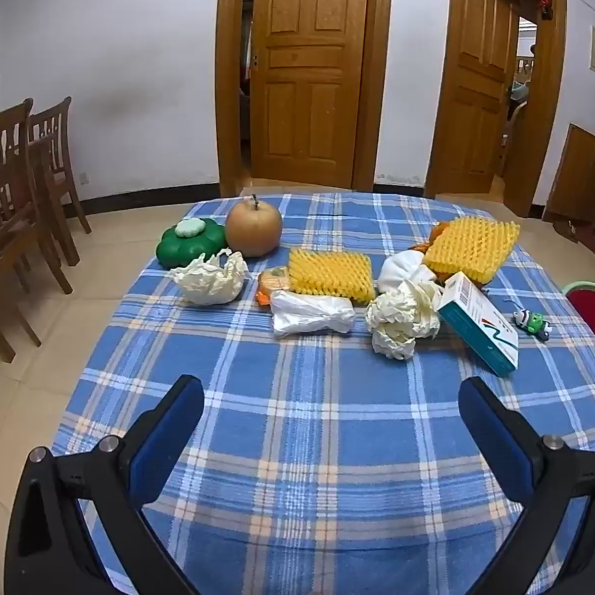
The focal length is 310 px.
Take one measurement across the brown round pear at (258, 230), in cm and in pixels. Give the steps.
True size ≈ 6.8 cm
Opposite edges: (228, 212), (279, 244)
Size in pixels = √((279 − 228)² + (244 − 212)²) = 60 px
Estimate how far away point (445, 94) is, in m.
1.501
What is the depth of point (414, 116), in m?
1.582
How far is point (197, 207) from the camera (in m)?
0.462
